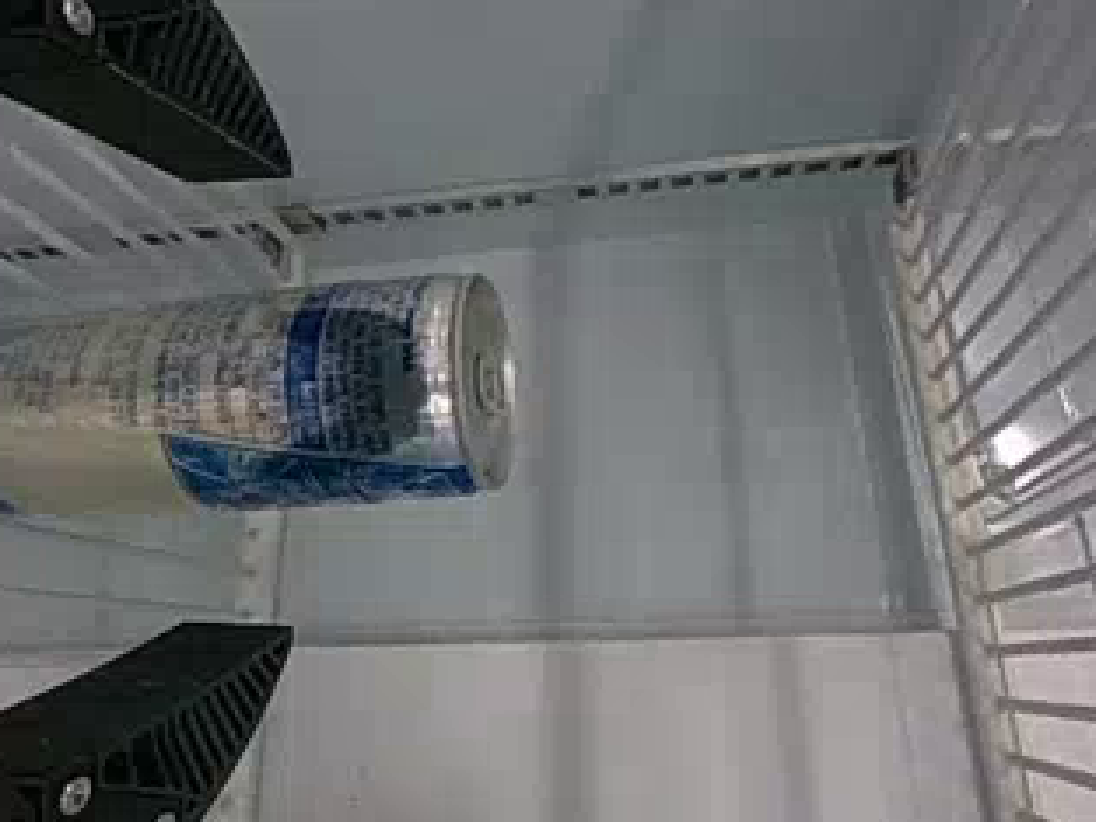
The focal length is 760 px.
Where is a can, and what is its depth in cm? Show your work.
Location: (302, 397)
Opposite edges: (215, 300), (231, 509)
Size in pixels = √((231 - 215)² + (509 - 300)²) = 210 px
Actual size ≈ 4.8 cm
Depth = focal length · actual size / size in pixels = 760 · 4.8 / 210 = 17.4 cm
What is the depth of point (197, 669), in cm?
14.9
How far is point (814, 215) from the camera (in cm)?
34.6
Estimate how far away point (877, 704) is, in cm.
26.8
